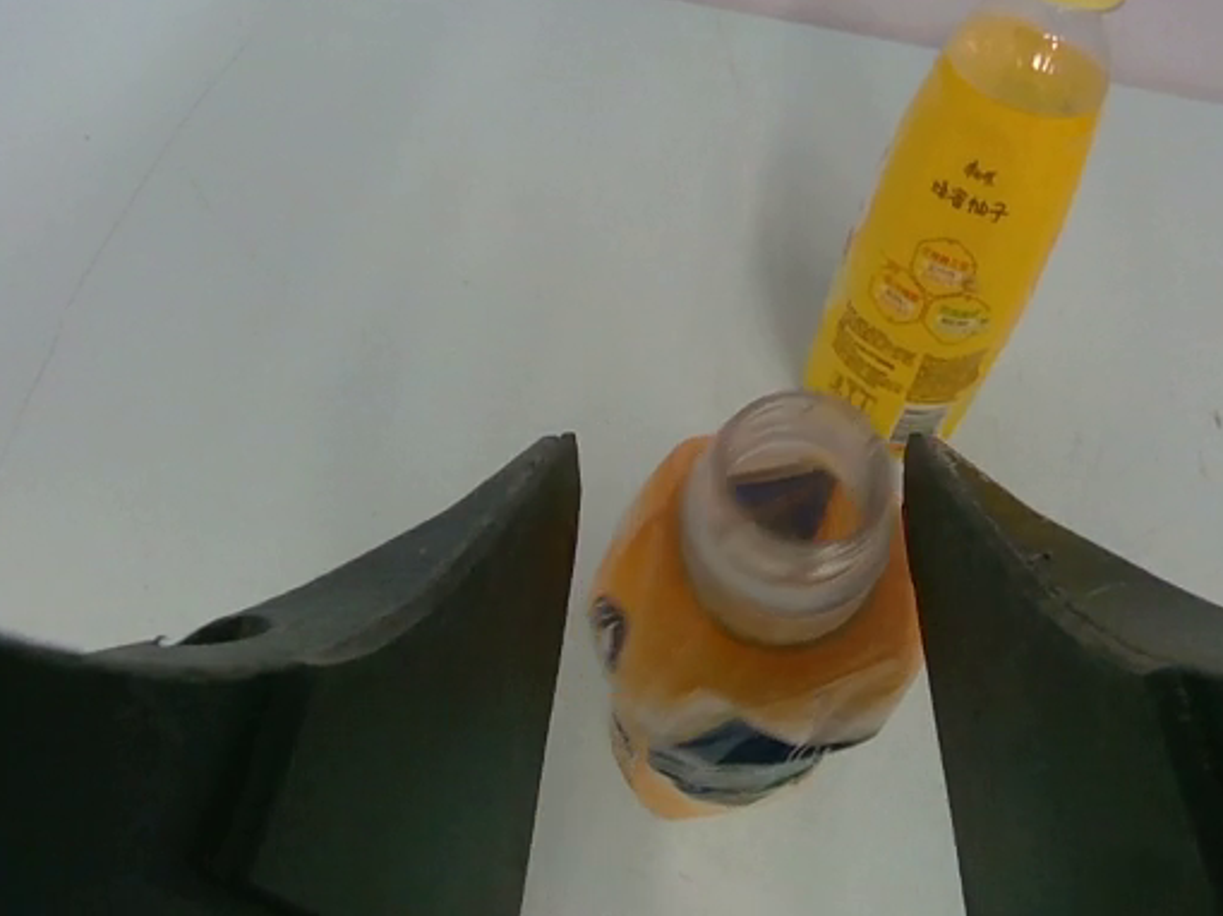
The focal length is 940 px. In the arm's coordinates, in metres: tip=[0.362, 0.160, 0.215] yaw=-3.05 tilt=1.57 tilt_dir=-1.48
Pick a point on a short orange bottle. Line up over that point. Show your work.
Short orange bottle: at (761, 660)
Going straight down, the gripper lands at: (736, 480)
Error right in the image ≈ 0.006 m
Error up in the image ≈ -0.024 m
Image right, in the arm's axes = (cos(yaw), sin(yaw)) = (cos(-3.05), sin(-3.05)) = (-0.996, -0.091)
Image up, in the arm's axes = (-sin(yaw), cos(yaw)) = (0.091, -0.996)
Move = error right × image right + error up × image up = 0.006 × (-0.996, -0.091) + (-0.024) × (0.091, -0.996) = (-0.008, 0.023) m
Target = tip + move = (0.362, 0.160) + (-0.008, 0.023) = (0.354, 0.183) m
Length of the move = √((-0.008)² + 0.023²) = 0.024 m
Lined up already (within 0.02 m)? 0.024 ≥ 0.02, so no
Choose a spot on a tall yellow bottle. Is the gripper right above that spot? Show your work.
Tall yellow bottle: at (965, 240)
Going straight down, the gripper lands at: (736, 480)
Error right in the image ≈ 0.074 m
Error up in the image ≈ 0.124 m
Image right, in the arm's axes = (cos(yaw), sin(yaw)) = (cos(-3.05), sin(-3.05)) = (-0.996, -0.091)
Image up, in the arm's axes = (-sin(yaw), cos(yaw)) = (0.091, -0.996)
Move = error right × image right + error up × image up = 0.074 × (-0.996, -0.091) + 0.124 × (0.091, -0.996) = (-0.062, -0.130) m
Target = tip + move = (0.362, 0.160) + (-0.062, -0.130) = (0.300, 0.030) m
Length of the move = √((-0.062)² + (-0.130)²) = 0.144 m
Lined up (within 0.02 m)? 0.144 ≥ 0.02, so no
